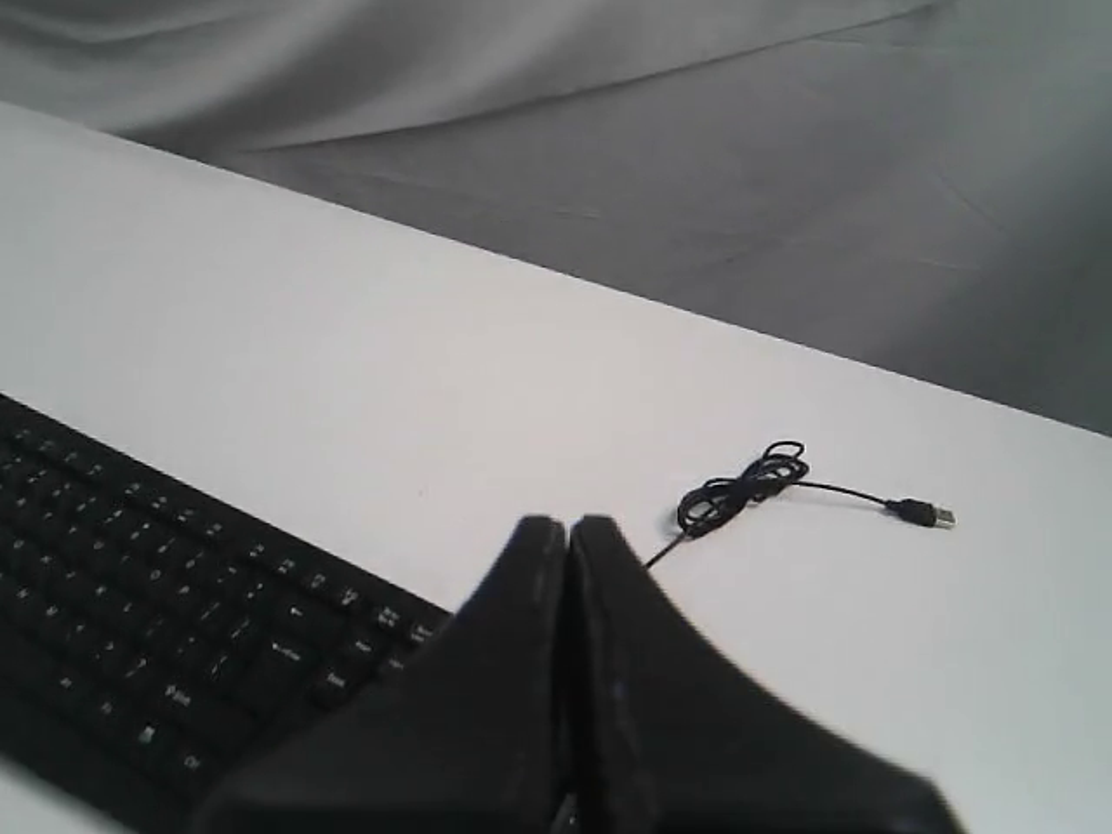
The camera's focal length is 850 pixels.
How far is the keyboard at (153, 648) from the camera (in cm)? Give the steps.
Physical size ≈ 15.3 cm
Edge pixels: (81, 798), (224, 504)
Size in pixels = √((224 − 81)² + (798 − 504)²) = 327 px
Distance = focal length × physical size / size in pixels = 850 × 15.3 / 327 = 39.8 cm
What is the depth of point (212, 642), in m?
0.392
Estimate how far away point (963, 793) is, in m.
0.393
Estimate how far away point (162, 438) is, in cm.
53.4
